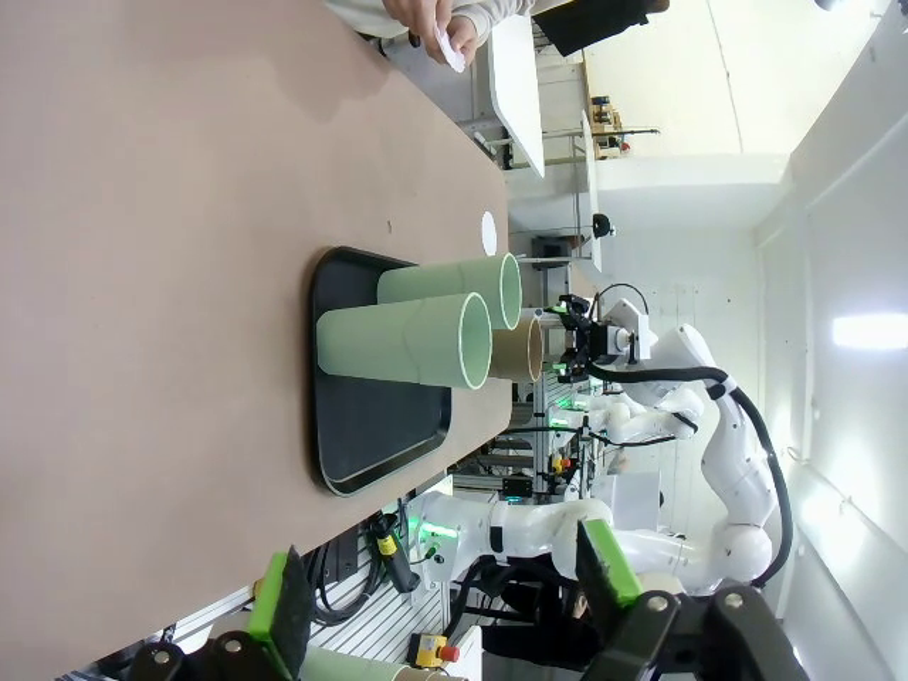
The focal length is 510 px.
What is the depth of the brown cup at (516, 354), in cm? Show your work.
Physical span ≈ 7.5 cm
Opposite edges: (514, 380), (519, 324)
Span in pixels = √((519 − 514)² + (380 − 324)²) = 56 px
Depth = focal length × physical span ÷ span in pixels = 510 × 7.5 ÷ 56 = 68.3 cm
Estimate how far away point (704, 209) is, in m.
3.317
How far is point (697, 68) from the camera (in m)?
3.040
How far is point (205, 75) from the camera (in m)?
0.331
